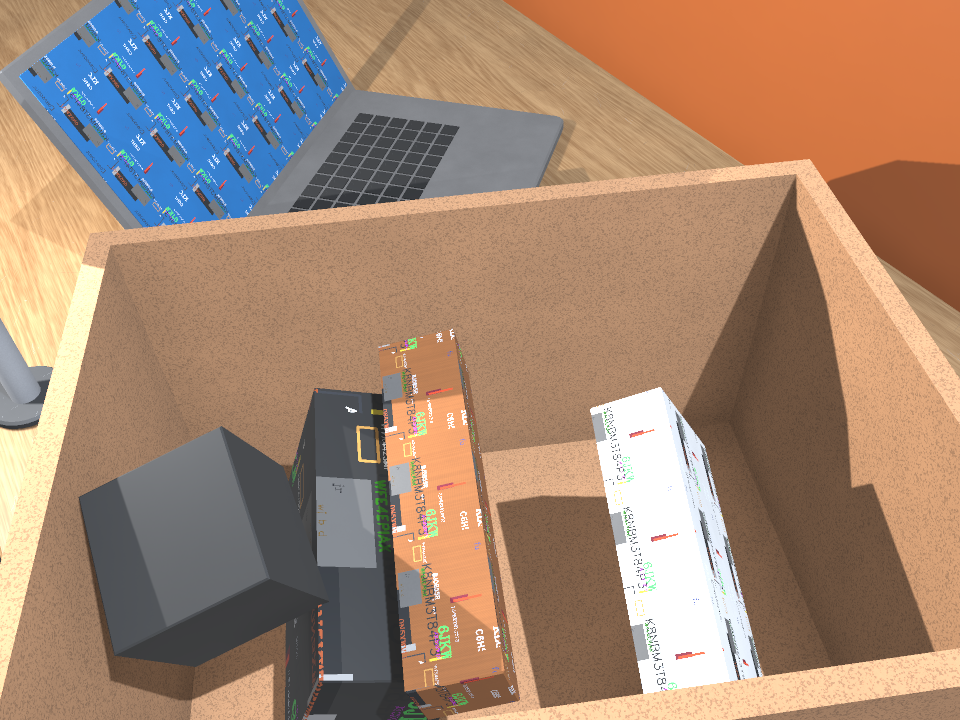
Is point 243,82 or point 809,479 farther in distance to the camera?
point 243,82

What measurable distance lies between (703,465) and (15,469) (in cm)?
48.7

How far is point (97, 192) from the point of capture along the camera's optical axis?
27.10 inches

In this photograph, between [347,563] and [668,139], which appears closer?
[347,563]

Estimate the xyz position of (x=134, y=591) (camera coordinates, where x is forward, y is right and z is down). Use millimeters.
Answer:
(363, -140, 94)

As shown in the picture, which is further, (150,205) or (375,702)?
(150,205)

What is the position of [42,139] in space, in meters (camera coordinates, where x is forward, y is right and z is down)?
(0.954, -0.466, -0.235)

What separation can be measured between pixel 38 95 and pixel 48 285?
198 millimetres

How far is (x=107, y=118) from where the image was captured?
69.9cm

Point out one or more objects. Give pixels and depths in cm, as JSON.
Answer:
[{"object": "laptop", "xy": [250, 117], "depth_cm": 83.7}]

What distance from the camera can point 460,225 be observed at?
1.620 feet

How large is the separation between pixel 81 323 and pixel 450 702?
248 mm

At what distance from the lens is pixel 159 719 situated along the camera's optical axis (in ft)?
1.521

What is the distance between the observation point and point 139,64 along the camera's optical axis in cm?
73.3

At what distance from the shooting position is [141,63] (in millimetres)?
734

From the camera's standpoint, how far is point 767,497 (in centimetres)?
59.8

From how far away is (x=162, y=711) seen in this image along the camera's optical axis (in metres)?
0.470

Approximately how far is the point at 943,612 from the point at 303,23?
796mm
